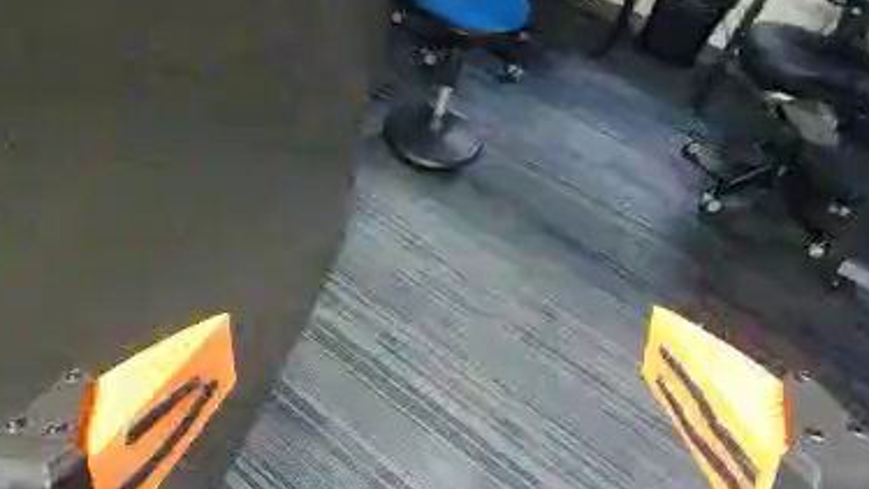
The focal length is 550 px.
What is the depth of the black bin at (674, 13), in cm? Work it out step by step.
Physical size ≈ 31.0 cm
Opposite edges: (653, 4), (713, 30)
Size in the image = √((713 − 653)² + (30 − 4)²) = 65 px
Depth = focal length × physical size ÷ size in the image = 550 × 31.0 ÷ 65 = 262.3 cm
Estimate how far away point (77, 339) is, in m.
0.40
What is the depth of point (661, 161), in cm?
208.8
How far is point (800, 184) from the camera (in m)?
2.10
